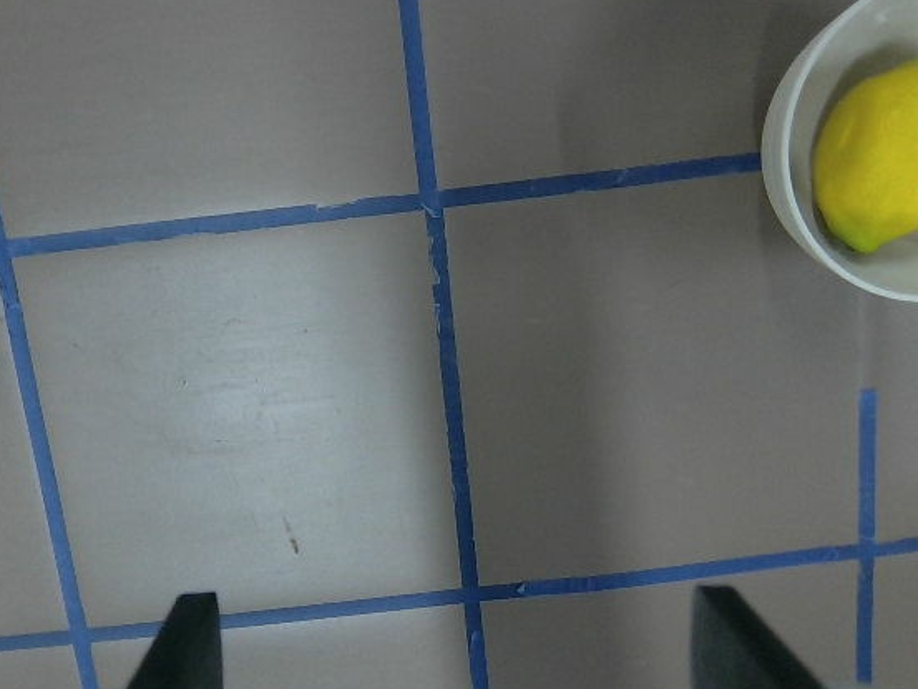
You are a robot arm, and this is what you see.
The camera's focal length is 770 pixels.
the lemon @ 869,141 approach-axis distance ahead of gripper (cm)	22.3
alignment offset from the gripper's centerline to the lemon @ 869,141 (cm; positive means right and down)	21.4, -12.2
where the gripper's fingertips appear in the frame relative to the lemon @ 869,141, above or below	below
